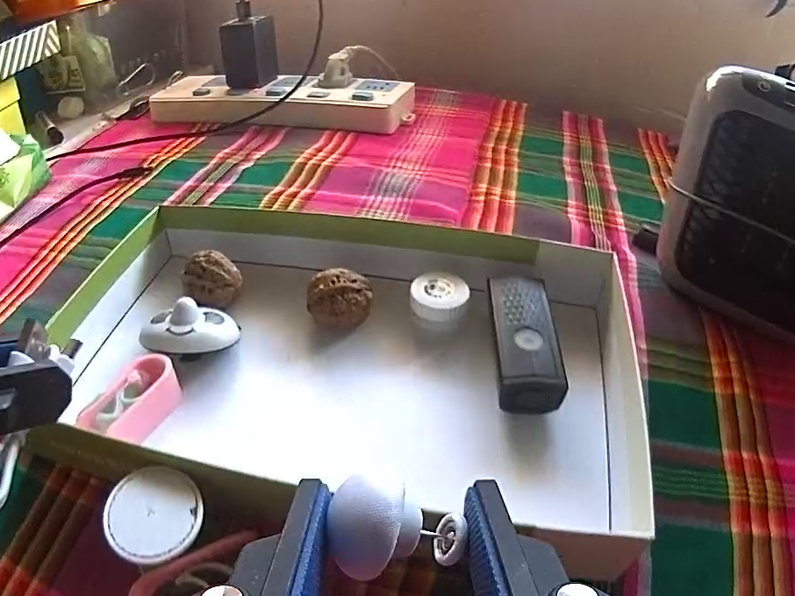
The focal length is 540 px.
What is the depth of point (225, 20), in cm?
56.4
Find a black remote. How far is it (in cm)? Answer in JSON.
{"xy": [524, 343], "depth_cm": 21.2}
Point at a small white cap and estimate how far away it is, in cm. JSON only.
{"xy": [440, 294], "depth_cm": 23.6}
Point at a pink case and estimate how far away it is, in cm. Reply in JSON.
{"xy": [133, 395], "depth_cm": 20.6}
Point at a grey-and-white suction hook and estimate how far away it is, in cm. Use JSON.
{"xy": [190, 325], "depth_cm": 21.9}
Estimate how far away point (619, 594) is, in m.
0.161
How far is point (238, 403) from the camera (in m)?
0.218
